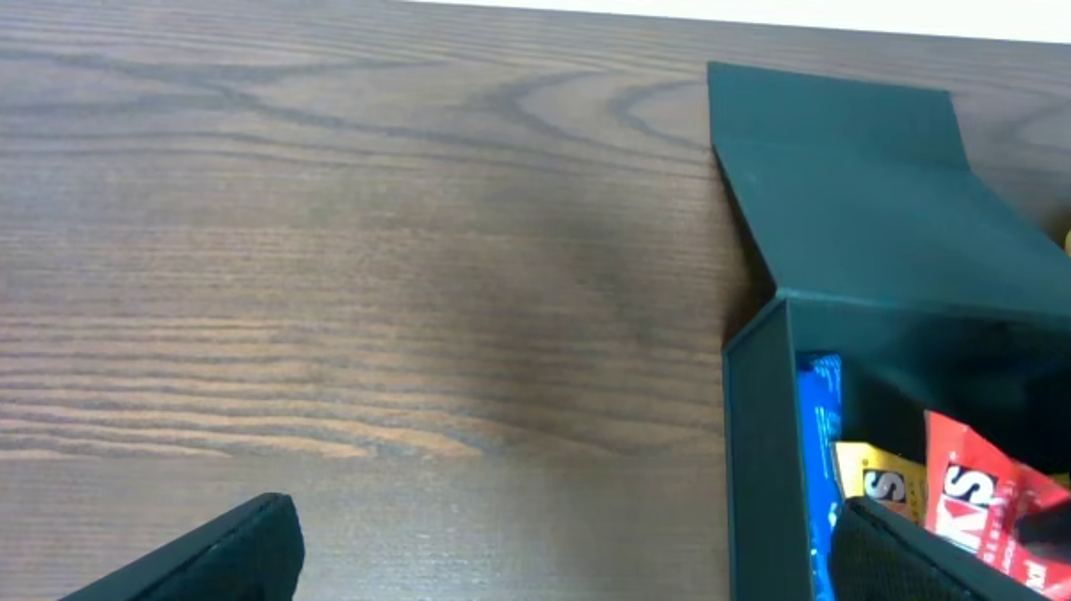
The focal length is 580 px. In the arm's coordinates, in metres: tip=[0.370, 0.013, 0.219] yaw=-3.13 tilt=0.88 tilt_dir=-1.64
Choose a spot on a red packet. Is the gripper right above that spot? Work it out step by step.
Red packet: pixel (986, 488)
Going straight down, the gripper lands at: (515, 562)
Offset right in the image ~ 0.196 m
Offset up in the image ~ 0.028 m
Image right, in the arm's axes = (cos(yaw), sin(yaw)) = (cos(-3.13), sin(-3.13)) = (-1.000, -0.012)
Image up, in the arm's axes = (-sin(yaw), cos(yaw)) = (0.012, -1.000)
Move = offset right * image right + offset up * image up = 0.196 * (-1.000, -0.012) + 0.028 * (0.012, -1.000) = (-0.196, -0.030) m
Target = tip + move = (0.370, 0.013) + (-0.196, -0.030) = (0.174, -0.017) m
Length of the move = sqrt((-0.196)**2 + (-0.030)**2) = 0.198 m
Lined up (within 0.02 m)? 0.198 >= 0.02, so no
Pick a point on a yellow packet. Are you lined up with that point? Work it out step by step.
Yellow packet: pixel (883, 477)
Going straight down, the gripper lands at: (515, 562)
Offset right in the image ~ 0.182 m
Offset up in the image ~ 0.039 m
Image right, in the arm's axes = (cos(yaw), sin(yaw)) = (cos(-3.13), sin(-3.13)) = (-1.000, -0.012)
Image up, in the arm's axes = (-sin(yaw), cos(yaw)) = (0.012, -1.000)
Move = offset right * image right + offset up * image up = 0.182 * (-1.000, -0.012) + 0.039 * (0.012, -1.000) = (-0.182, -0.041) m
Target = tip + move = (0.370, 0.013) + (-0.182, -0.041) = (0.188, -0.028) m
Length of the move = sqrt((-0.182)**2 + (-0.041)**2) = 0.187 m
Lined up (within 0.02 m)? 0.187 >= 0.02, so no
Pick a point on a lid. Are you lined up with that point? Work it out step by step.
Lid: pixel (883, 230)
Going straight down, the gripper lands at: (515, 562)
Offset right in the image ~ 0.213 m
Offset up in the image ~ 0.186 m
Image right, in the arm's axes = (cos(yaw), sin(yaw)) = (cos(-3.13), sin(-3.13)) = (-1.000, -0.012)
Image up, in the arm's axes = (-sin(yaw), cos(yaw)) = (0.012, -1.000)
Move = offset right * image right + offset up * image up = 0.213 * (-1.000, -0.012) + 0.186 * (0.012, -1.000) = (-0.211, -0.189) m
Target = tip + move = (0.370, 0.013) + (-0.211, -0.189) = (0.159, -0.176) m
Length of the move = sqrt((-0.211)**2 + (-0.189)**2) = 0.283 m
Lined up (within 0.02 m)? 0.283 >= 0.02, so no
